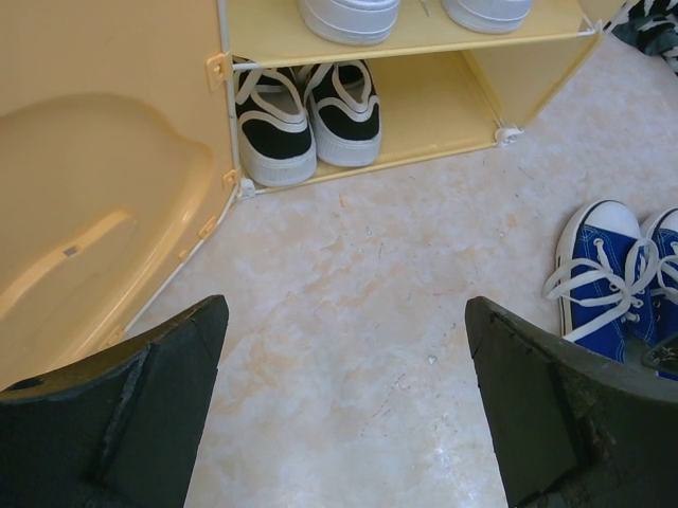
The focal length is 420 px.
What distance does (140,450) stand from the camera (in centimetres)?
8.9

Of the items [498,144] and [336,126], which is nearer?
[336,126]

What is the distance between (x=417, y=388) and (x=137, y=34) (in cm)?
34.4

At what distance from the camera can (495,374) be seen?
12.0 cm

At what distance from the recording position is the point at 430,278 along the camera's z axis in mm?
433

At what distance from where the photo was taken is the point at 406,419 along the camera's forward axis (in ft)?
1.228

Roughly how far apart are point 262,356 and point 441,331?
176 millimetres

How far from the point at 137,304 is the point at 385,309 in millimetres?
222

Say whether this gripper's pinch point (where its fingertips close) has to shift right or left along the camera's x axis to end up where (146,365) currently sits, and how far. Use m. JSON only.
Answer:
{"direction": "left", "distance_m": 0.045}

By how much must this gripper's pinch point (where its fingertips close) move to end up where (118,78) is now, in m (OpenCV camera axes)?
(-0.113, -0.106, 0.053)

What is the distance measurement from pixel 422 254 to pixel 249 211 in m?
0.186

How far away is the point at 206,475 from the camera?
32.7 centimetres

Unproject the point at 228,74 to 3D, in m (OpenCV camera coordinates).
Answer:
(-0.077, -0.119, 0.272)

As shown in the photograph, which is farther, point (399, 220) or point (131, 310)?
point (399, 220)

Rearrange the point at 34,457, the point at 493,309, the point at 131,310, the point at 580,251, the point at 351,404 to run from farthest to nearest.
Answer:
the point at 580,251
the point at 351,404
the point at 131,310
the point at 493,309
the point at 34,457

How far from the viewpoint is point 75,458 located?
68mm

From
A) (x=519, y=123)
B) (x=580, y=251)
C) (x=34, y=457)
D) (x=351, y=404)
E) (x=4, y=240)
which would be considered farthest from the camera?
(x=519, y=123)

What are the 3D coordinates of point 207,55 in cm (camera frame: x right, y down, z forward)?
(-8.3, -12.0, 24.7)

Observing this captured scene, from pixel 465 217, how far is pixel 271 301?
23.8 cm

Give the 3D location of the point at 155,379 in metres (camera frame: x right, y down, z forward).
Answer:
(-0.044, 0.029, 0.096)

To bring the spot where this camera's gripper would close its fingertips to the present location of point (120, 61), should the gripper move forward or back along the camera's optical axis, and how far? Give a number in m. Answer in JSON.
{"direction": "forward", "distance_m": 0.049}

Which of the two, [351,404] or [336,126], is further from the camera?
[336,126]

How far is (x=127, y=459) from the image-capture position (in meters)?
0.084

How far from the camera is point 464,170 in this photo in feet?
1.632

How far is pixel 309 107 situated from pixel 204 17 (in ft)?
0.712

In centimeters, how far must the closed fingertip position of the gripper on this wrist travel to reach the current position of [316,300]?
25.4

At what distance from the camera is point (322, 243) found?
425 mm
